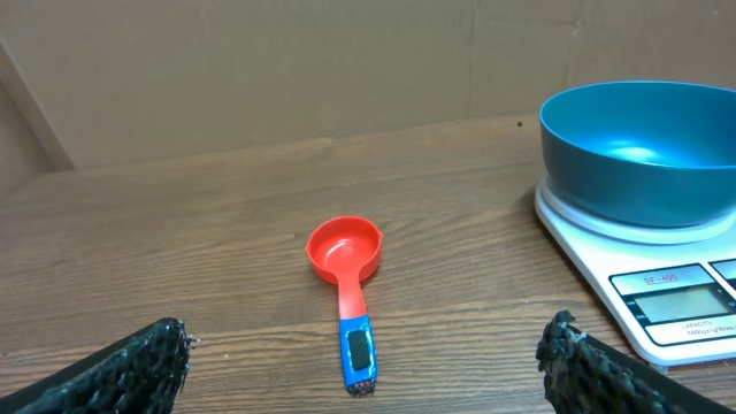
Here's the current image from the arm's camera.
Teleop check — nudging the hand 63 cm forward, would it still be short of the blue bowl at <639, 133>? No.
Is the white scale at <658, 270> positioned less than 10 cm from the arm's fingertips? No.
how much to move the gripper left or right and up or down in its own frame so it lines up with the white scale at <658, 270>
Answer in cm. 20.7 right / 8.5 down
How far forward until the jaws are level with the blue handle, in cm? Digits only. 12.4
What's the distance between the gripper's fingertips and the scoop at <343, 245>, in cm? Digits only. 24.7
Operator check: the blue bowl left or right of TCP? right
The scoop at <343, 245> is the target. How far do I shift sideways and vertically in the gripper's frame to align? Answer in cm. 2.4 left / 10.8 down
